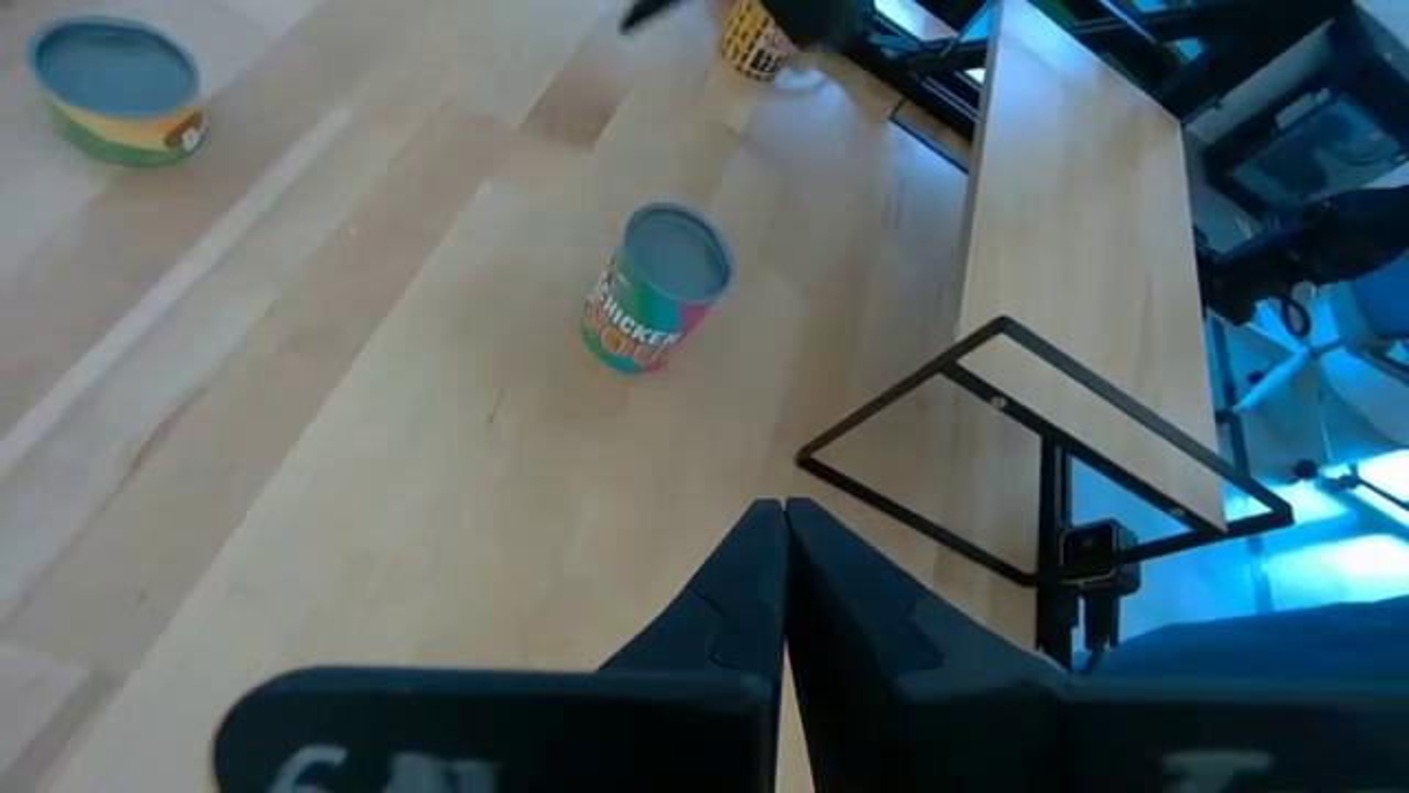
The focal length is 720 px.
* **breadth of the can located at (668,276) (metres):** 0.057
* **max dimension of the can located at (668,276) (metres):** 0.102
* **viewer distance to the can located at (668,276) (metres):** 0.383
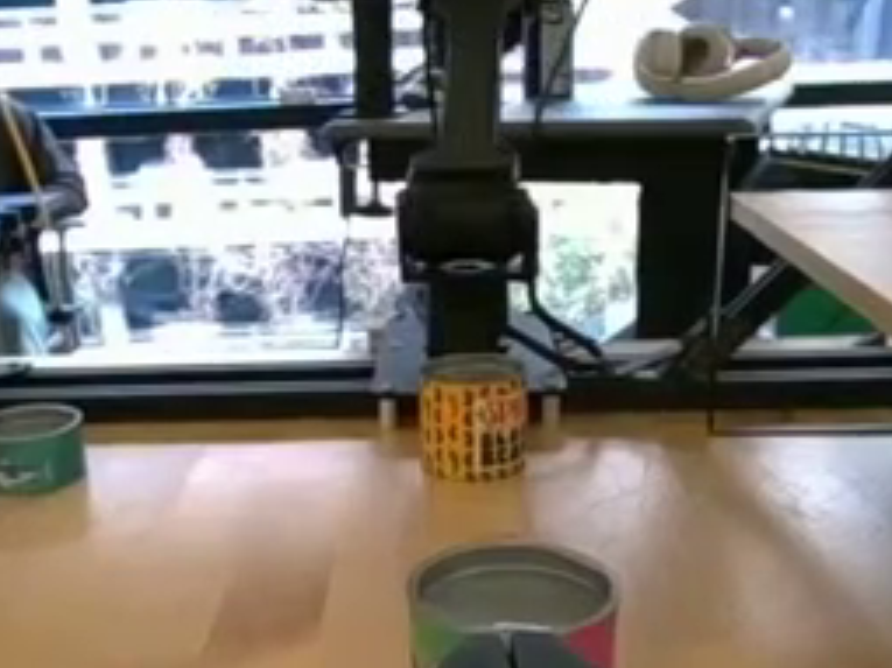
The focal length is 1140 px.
* **breadth of the orange-sided can (metres):** 0.060
* **viewer distance to the orange-sided can (metres):** 0.638
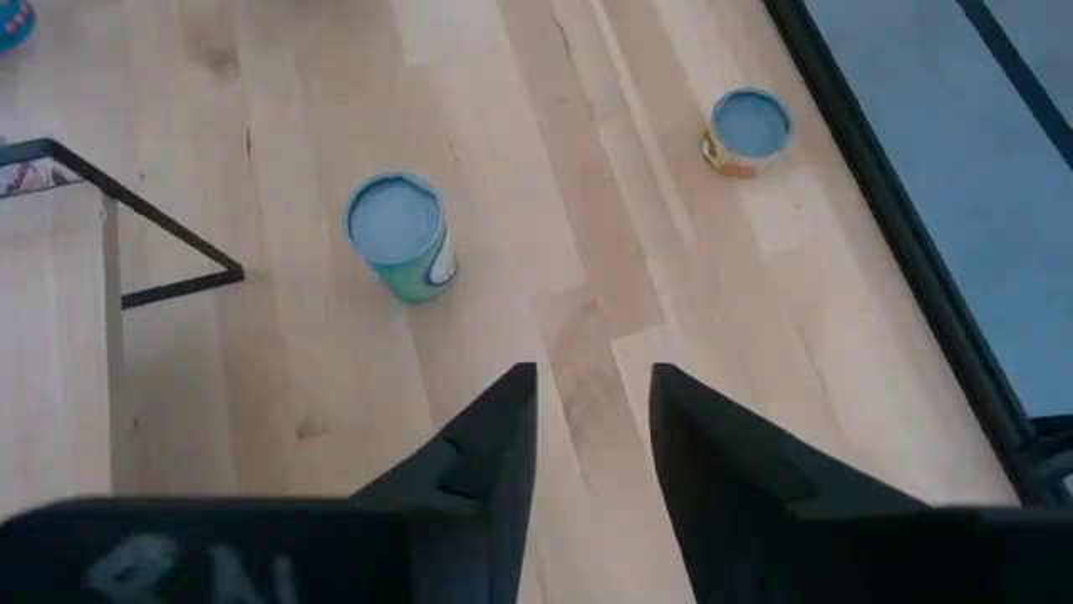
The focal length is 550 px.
* **breadth of the teal can (metres):** 0.059
* **viewer distance to the teal can (metres):** 0.352
